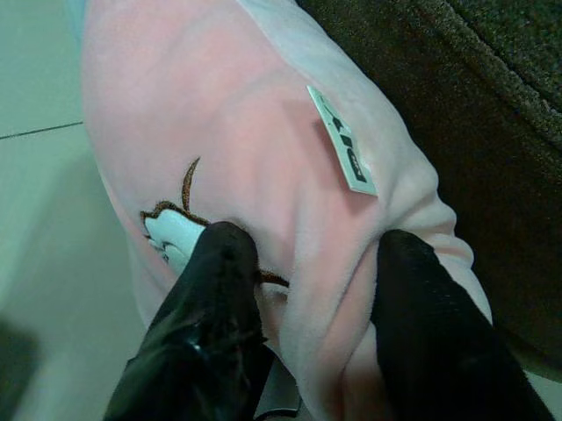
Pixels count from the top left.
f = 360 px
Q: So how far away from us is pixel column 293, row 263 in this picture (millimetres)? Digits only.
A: 84
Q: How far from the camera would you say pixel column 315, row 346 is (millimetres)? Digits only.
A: 78
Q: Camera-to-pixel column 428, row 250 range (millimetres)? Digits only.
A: 80
